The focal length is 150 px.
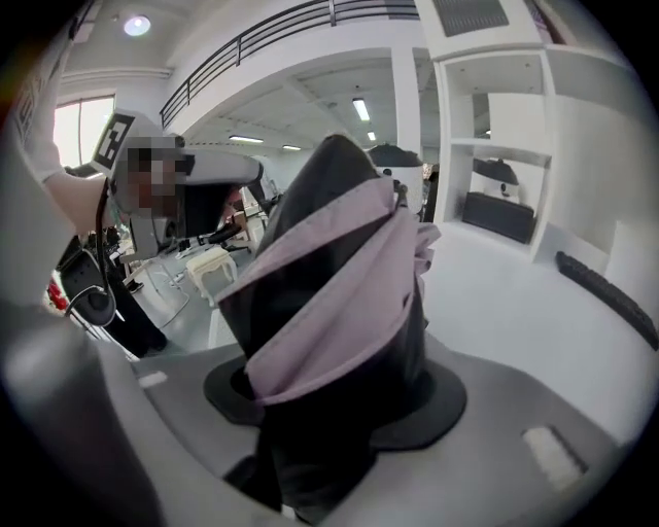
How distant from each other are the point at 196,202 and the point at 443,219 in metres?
0.553

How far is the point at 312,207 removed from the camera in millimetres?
68

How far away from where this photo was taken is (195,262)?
3.467 feet

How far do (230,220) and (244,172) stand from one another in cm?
240.4

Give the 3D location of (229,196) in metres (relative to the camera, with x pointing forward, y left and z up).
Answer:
(0.142, 0.110, 0.070)

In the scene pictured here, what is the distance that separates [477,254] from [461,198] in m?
0.273

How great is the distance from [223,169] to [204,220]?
7.2 cm

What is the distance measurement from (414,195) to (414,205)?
6.3cm

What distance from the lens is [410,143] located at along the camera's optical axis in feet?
3.963

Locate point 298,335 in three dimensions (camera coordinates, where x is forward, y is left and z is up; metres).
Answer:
(0.058, 0.013, -0.029)

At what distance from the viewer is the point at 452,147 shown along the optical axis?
30.1 centimetres

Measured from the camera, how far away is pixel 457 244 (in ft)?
1.028

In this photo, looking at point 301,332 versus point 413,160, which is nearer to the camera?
point 301,332

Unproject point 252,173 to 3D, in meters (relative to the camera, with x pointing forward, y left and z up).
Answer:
(0.129, 0.076, 0.085)

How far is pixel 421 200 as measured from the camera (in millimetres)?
872

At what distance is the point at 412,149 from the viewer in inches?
48.45

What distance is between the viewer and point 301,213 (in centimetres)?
6.8

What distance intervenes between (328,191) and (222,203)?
143mm

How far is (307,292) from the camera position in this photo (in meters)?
0.065
